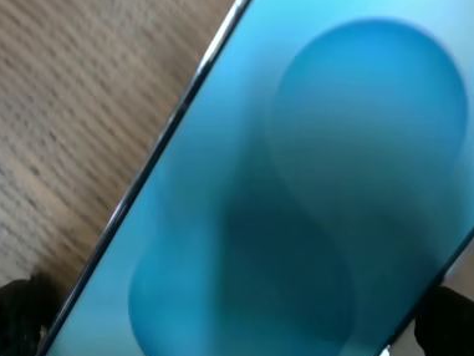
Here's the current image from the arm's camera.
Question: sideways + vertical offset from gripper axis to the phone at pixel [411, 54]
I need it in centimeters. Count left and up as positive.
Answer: (-3.8, 5.5)

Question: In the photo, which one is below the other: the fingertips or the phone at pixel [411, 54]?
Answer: the fingertips

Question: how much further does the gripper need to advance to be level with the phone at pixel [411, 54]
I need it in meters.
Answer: 0.016

